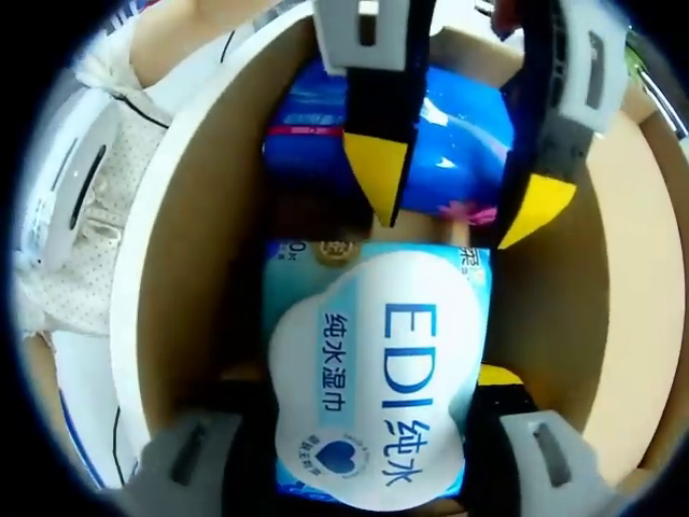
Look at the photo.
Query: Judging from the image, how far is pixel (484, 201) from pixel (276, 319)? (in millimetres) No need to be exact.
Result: around 102 mm
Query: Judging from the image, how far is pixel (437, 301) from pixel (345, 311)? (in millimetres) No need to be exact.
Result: around 29 mm
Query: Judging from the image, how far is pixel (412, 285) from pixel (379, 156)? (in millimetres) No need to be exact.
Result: around 40 mm
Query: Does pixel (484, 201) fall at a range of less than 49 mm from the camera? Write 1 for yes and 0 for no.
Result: 0
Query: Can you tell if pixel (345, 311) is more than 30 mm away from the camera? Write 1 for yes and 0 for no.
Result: 1
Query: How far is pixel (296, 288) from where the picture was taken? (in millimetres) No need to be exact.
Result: around 71 mm
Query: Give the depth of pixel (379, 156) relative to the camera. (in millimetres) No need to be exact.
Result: around 61 mm
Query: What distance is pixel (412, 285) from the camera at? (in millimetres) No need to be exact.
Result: around 68 mm
